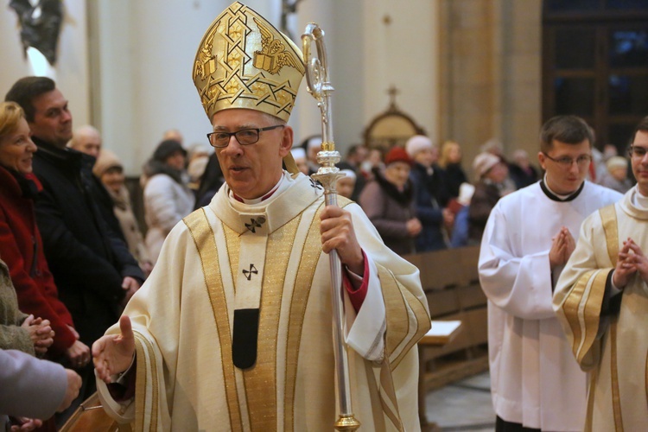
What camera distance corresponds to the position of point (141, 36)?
35.6 ft

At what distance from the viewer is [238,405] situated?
314 cm

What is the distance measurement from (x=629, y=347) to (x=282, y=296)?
1.76 meters

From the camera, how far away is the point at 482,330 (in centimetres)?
941

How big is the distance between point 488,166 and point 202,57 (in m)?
5.77

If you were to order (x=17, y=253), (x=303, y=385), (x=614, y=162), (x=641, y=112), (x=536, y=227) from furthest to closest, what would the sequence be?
(x=641, y=112), (x=614, y=162), (x=536, y=227), (x=17, y=253), (x=303, y=385)

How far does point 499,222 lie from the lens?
16.9ft

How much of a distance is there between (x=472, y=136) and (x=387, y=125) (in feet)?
4.94

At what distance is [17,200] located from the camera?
13.6ft

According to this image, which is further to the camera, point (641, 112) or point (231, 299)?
point (641, 112)

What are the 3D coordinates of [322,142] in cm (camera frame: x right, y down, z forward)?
(0, -23, 297)

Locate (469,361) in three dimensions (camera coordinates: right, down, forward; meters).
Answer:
(1.40, 1.40, 9.08)

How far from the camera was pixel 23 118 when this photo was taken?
4.11 m

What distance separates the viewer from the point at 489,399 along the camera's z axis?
26.5 ft

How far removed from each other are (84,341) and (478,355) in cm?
544

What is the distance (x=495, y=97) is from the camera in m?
16.6

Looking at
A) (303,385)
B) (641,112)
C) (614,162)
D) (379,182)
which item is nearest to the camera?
(303,385)

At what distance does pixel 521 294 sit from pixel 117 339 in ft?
8.39

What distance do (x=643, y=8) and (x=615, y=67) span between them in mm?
1197

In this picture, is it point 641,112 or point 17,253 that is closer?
point 17,253

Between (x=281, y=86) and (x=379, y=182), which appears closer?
(x=281, y=86)

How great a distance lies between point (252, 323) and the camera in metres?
3.19

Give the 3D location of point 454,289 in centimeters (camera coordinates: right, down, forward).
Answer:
(124, 70, 895)
